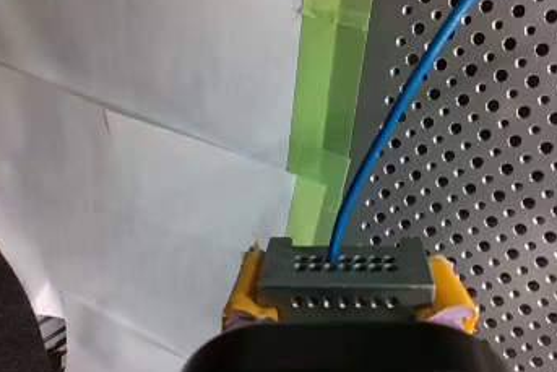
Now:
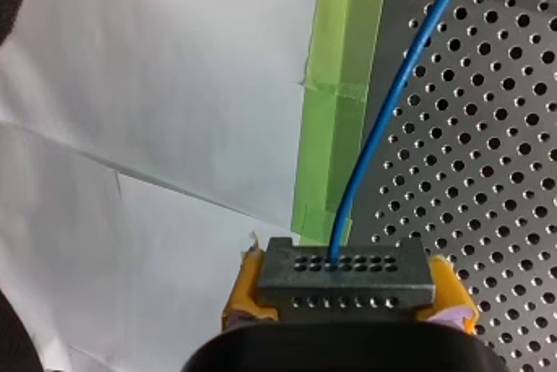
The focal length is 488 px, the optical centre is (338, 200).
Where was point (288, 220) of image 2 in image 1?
[284, 159]
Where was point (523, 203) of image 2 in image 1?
[528, 140]
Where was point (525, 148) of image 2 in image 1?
[533, 81]
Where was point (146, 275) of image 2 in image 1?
[138, 218]
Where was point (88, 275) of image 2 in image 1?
[78, 219]
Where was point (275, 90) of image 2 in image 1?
[271, 19]
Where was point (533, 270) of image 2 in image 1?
[535, 209]
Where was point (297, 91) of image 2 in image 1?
[294, 20]
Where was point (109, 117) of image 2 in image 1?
[96, 51]
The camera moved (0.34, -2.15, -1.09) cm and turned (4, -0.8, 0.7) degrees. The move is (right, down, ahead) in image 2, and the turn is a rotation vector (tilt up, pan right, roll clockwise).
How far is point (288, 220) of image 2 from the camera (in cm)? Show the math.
In image 1: (284, 159)
Lens distortion: small
Without the rotation = (284, 159) rotated by (-4, 0.8, -0.7) degrees = (291, 194)
Shift in y = 194 - 220 = -26 px
Pixels from centre = 194 - 200 = -6 px
Depth = (focal length * move down - pixels from centre * move ahead) / shift = (488 * (-2.15) - (-6) * (-1.09)) / (-26) = (-1049.2 - 6.54) / (-26) = -1055.74 / (-26) = 40.6 cm
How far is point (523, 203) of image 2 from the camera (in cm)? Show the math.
In image 1: (528, 140)
Lens distortion: small
Without the rotation = (528, 140) rotated by (-4, 0.8, -0.7) degrees = (534, 172)
Shift in y = 172 - 203 = -31 px
Pixels from centre = 172 - 200 = -28 px
Depth = (focal length * move down - pixels from centre * move ahead) / shift = (488 * (-2.15) - (-28) * (-1.09)) / (-31) = (-1049.2 - 30.52) / (-31) = -1079.72 / (-31) = 34.8 cm
